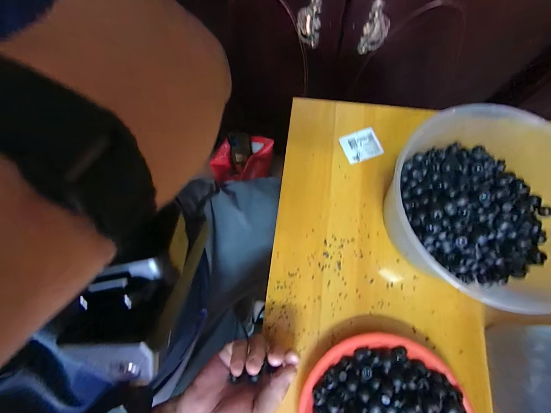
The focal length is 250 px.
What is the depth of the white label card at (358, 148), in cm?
40.4
